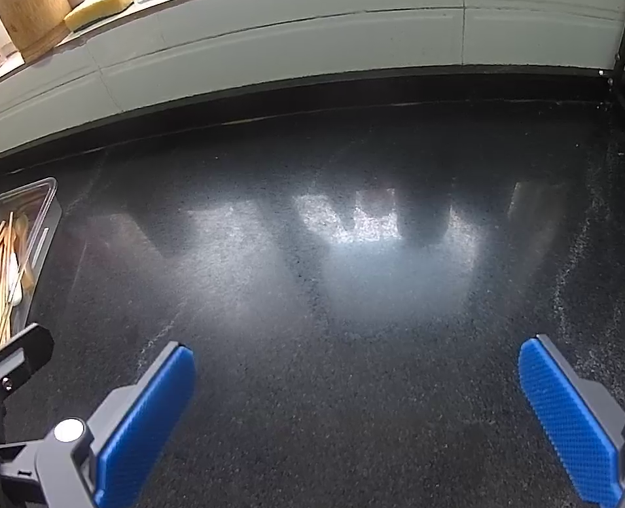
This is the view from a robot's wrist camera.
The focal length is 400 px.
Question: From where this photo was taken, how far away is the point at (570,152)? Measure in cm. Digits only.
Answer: 35.0

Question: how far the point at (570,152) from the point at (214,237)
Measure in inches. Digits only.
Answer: 14.9

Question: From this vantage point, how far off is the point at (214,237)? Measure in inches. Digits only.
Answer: 15.1

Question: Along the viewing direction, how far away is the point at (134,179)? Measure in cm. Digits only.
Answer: 46.3

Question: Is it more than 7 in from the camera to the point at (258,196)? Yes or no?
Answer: yes

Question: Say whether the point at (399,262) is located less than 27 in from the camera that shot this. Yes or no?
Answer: yes

